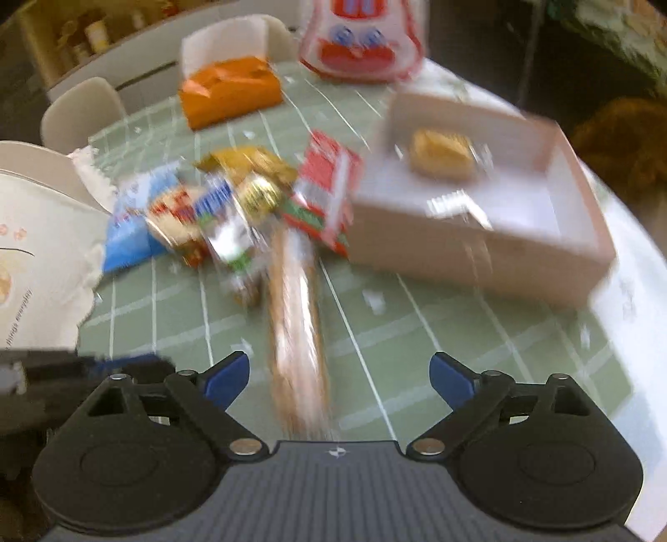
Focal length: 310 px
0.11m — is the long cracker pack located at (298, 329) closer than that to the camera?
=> no
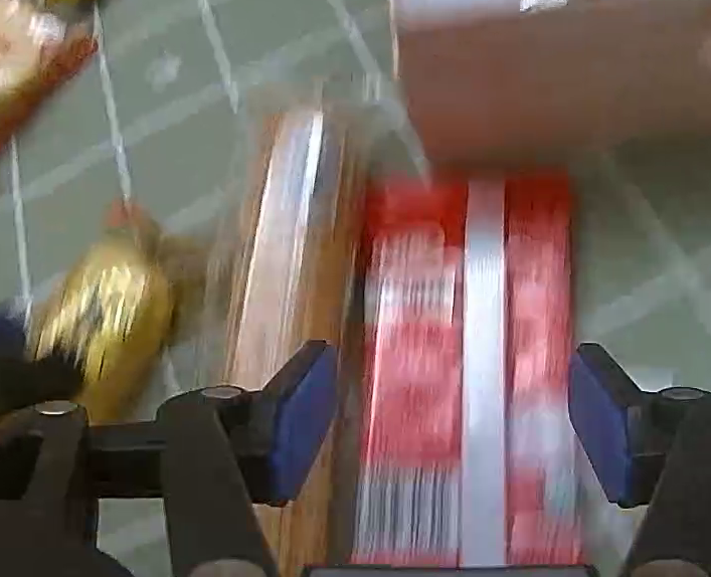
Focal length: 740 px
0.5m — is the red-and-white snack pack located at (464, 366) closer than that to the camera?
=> yes
